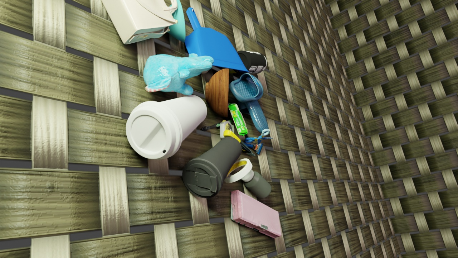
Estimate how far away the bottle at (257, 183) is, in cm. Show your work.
Edges: (251, 179), (269, 195)
Real span across the line of sight ≈ 7.5 cm
Apparent span = sqrt((269 - 251)^2 + (195 - 179)^2) = 24 px
Focal length ≈ 330 px
Depth = focal length * real span / apparent span = 330 * 7.5 / 24 = 103.1 cm
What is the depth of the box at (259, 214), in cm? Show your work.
Edges: (231, 202), (281, 230)
Real span across the line of sight ≈ 17.8 cm
Apparent span = sqrt((281 - 231)^2 + (230 - 202)^2) = 57 px
Depth = focal length * real span / apparent span = 330 * 17.8 / 57 = 103.1 cm
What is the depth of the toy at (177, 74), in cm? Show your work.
Edges: (146, 61), (211, 67)
Real span across the line of sight ≈ 16.6 cm
Apparent span = sqrt((211 - 146)^2 + (67 - 61)^2) = 65 px
Depth = focal length * real span / apparent span = 330 * 16.6 / 65 = 84.3 cm
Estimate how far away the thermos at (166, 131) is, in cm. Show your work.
Edges: (127, 119), (204, 119)
Real span across the line of sight ≈ 18.6 cm
Apparent span = 204 - 127 = 77 px
Depth = focal length * real span / apparent span = 330 * 18.6 / 77 = 79.7 cm
